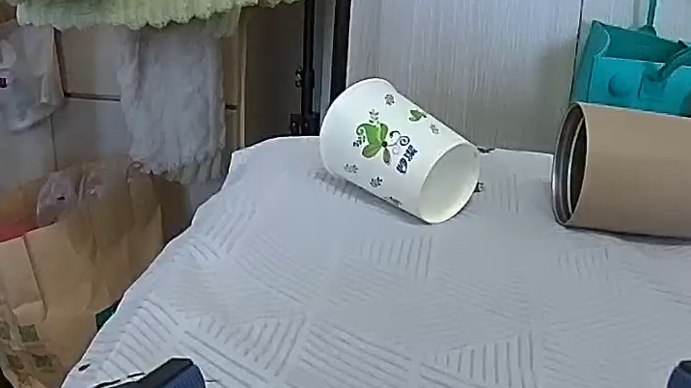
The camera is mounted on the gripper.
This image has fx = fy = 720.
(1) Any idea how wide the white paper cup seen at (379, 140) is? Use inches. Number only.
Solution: 2.3
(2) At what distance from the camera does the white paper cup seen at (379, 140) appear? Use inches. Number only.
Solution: 16.5
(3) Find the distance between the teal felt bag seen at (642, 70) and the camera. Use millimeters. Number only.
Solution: 872
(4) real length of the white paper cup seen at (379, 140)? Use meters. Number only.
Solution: 0.102
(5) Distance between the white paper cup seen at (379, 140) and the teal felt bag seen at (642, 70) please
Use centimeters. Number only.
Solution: 55.8
